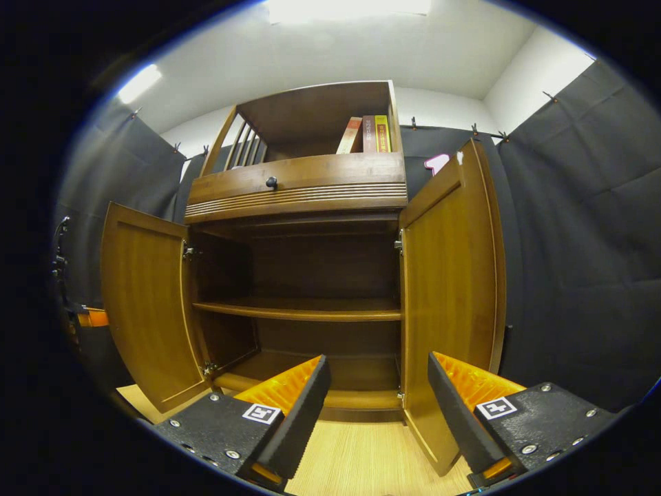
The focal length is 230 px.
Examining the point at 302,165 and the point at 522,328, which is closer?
the point at 302,165

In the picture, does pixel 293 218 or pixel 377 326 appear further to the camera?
pixel 377 326

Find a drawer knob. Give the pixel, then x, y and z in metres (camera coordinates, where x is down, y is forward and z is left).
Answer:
(270, 182), at (-0.155, 0.443, 0.131)

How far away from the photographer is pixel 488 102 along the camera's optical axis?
1.484m

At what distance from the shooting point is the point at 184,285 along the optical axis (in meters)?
0.490

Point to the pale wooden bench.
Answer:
(368, 455)

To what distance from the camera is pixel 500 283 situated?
125 millimetres

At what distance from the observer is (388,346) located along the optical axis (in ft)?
2.539

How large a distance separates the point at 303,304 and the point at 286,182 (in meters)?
0.365

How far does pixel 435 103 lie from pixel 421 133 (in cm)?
120.4

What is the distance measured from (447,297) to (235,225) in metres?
0.474

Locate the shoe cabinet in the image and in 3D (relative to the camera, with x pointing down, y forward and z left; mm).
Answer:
(299, 186), at (-149, 456, 69)

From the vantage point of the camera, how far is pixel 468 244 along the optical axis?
0.168 meters

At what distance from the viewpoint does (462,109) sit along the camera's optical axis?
1.576m

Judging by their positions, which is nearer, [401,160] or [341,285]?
[401,160]

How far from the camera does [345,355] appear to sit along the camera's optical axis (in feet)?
2.622

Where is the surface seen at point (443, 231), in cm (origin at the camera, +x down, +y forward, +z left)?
(-2.3, 22.7, -12.7)

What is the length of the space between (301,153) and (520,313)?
1.420 metres

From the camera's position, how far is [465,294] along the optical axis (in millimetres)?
173

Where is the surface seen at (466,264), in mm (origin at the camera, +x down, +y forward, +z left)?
(17, 173, -123)
